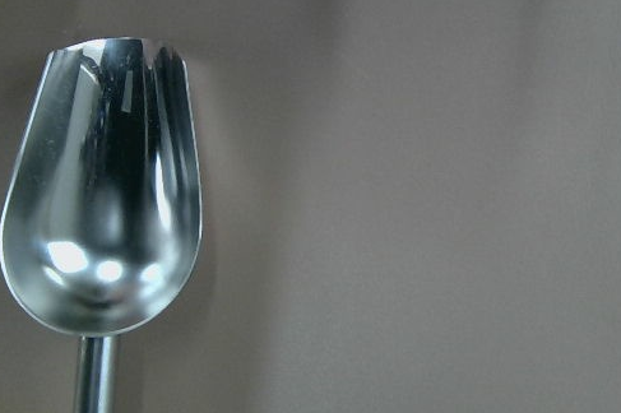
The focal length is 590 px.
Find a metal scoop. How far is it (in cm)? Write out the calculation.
Location: (101, 222)
Edges: (1, 218), (191, 268)
Size in the image = √((191 - 1)² + (268 - 218)²) = 196 px
Real size ≈ 9.2 cm
Depth = focal length · real size / size in the image = 590 · 9.2 / 196 = 27.7 cm
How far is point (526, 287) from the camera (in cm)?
31.1
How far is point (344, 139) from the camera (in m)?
0.308
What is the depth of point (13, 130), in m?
0.311
